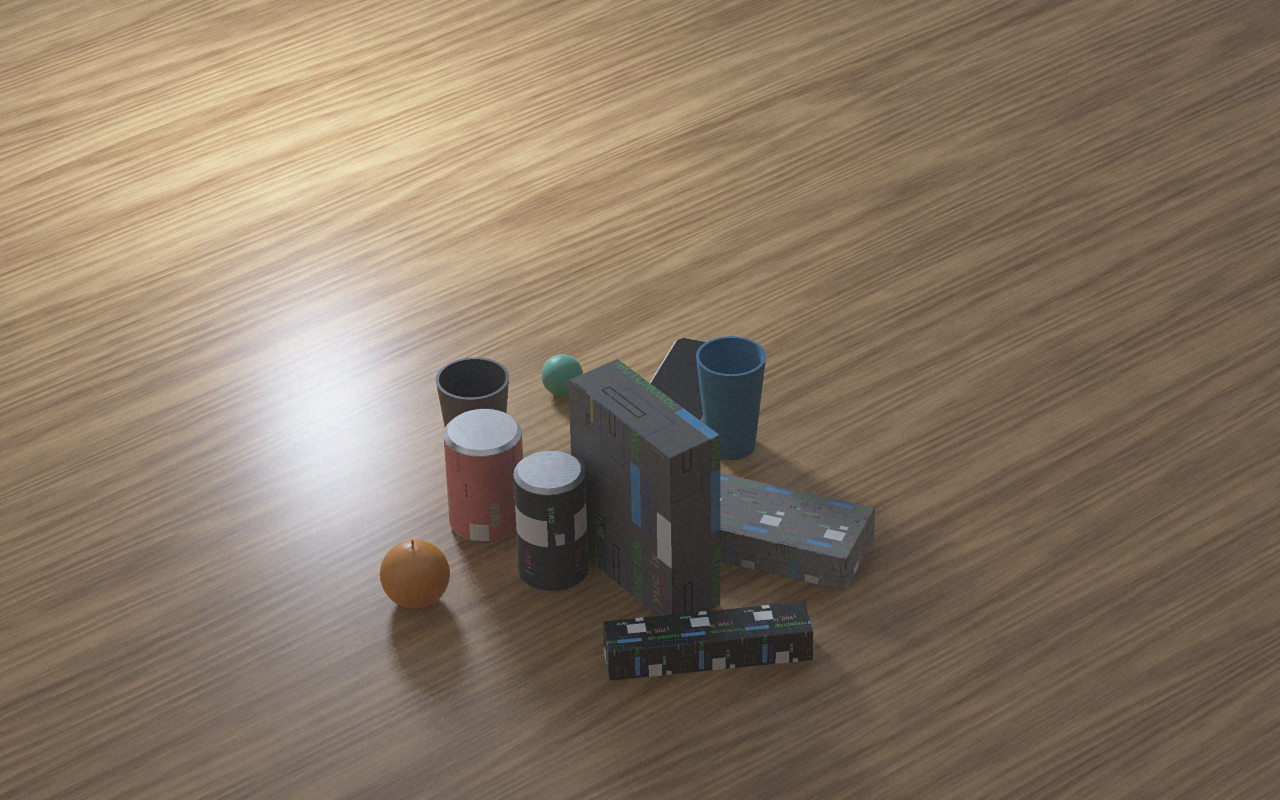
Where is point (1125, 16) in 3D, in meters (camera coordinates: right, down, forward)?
(0.596, -0.471, 3.771)

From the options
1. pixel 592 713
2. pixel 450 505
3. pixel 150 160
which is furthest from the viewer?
pixel 150 160

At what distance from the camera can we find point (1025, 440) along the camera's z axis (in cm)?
305.8

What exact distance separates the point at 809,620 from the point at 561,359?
471 millimetres

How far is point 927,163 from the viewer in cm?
349.5

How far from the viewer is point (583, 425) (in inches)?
111.14

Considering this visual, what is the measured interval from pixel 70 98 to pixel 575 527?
3.697 feet

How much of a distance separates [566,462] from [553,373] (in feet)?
0.933

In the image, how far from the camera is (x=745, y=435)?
9.916 ft

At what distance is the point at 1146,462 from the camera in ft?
9.922

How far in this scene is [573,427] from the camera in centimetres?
284.0

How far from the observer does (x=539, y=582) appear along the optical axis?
2.865 metres

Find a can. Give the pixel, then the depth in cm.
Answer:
(482, 473), 288.5 cm

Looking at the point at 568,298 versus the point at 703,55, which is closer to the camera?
the point at 568,298

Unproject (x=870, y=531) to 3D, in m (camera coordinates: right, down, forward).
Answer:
(0.219, 0.125, 2.912)

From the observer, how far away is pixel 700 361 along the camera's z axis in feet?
9.804

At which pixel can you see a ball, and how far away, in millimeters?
(560, 373), 3105 millimeters

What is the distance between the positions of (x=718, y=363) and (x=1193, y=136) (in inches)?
31.40

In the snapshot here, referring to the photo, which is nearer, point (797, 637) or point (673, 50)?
point (797, 637)
